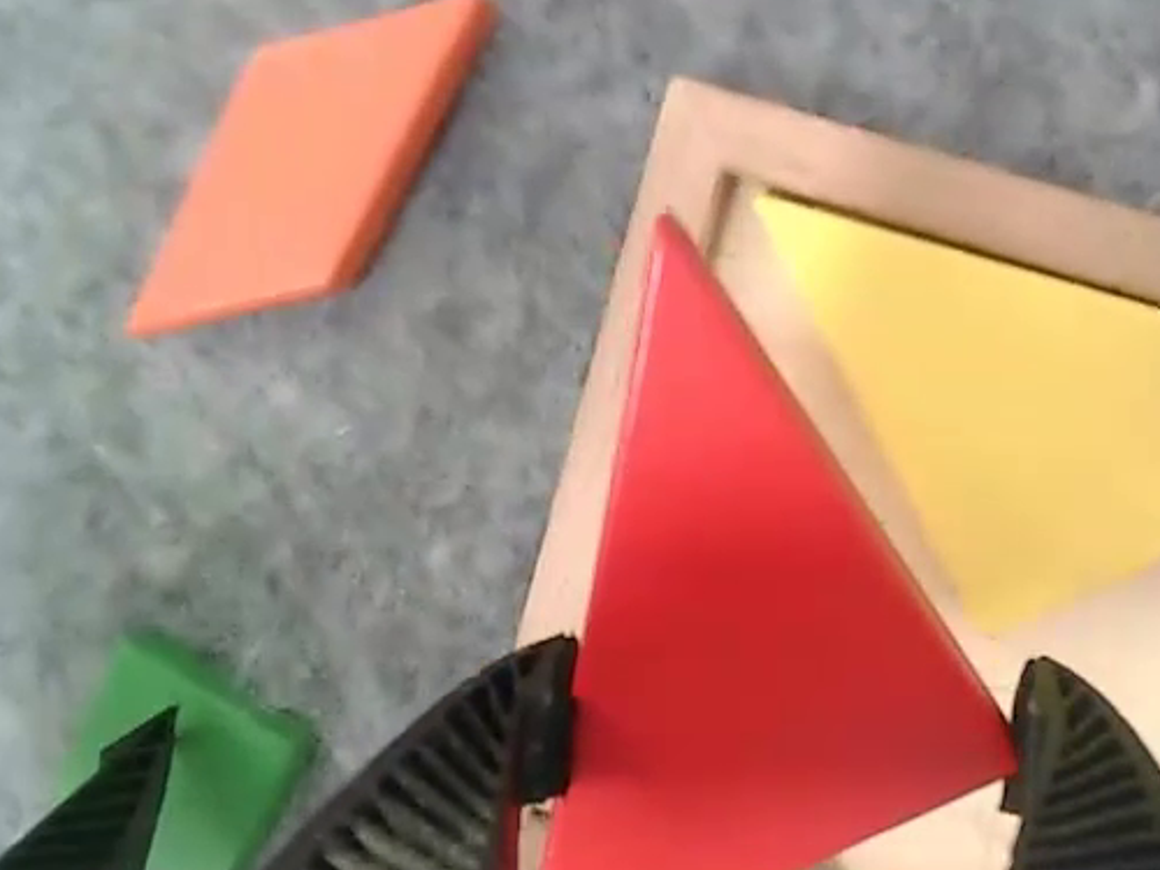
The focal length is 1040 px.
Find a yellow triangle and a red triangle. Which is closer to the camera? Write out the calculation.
Yellow triangle: pixel (1054, 418), depth ~ 14.3 cm
Red triangle: pixel (741, 648), depth ~ 11.2 cm
Compare the depths: 11.2 < 14.3
Closer: red triangle
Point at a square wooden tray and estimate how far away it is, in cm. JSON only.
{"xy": [961, 184], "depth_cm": 14.5}
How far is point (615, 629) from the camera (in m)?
0.111
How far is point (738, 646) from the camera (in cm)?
11.1
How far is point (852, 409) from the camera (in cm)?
15.6
